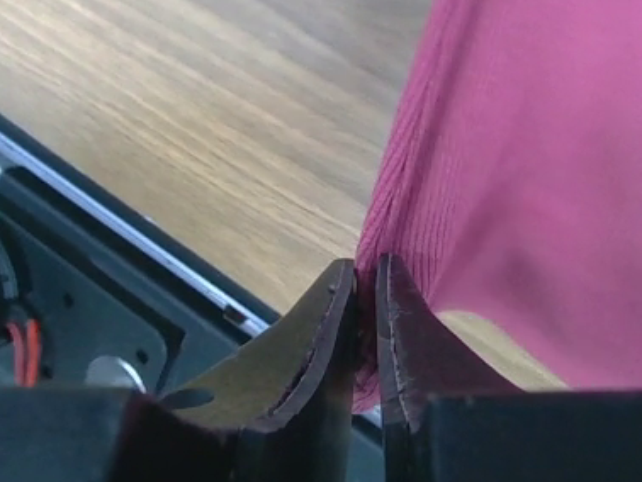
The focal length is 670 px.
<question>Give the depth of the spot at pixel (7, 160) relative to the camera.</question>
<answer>29.8 cm.</answer>
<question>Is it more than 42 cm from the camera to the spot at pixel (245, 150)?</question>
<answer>Nope.</answer>
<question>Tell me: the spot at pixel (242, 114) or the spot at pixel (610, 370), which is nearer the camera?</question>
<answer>The spot at pixel (610, 370).</answer>
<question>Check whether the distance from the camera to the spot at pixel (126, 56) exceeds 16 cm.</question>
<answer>Yep.</answer>
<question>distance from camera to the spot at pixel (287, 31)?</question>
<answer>21.3 cm.</answer>
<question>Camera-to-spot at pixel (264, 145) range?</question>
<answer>23.0 cm.</answer>
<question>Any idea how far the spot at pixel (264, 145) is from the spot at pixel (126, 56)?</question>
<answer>6.4 cm.</answer>
